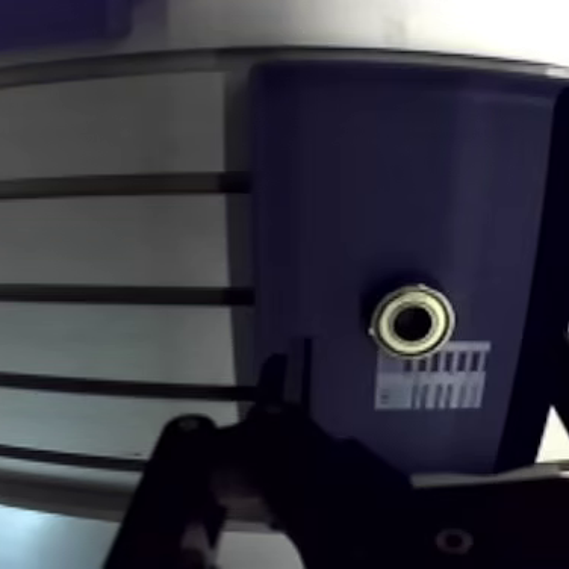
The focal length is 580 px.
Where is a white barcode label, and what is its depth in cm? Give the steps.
Position in the image: (435, 382)
Edge pixels: (377, 376), (485, 376)
Apparent span = 485 − 377 = 108 px
True span ≈ 5.0 cm
Depth = focal length × true span ÷ apparent span = 580 × 5.0 ÷ 108 = 26.9 cm
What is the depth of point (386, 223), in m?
0.229
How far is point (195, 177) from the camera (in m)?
0.231
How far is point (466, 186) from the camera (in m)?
0.223
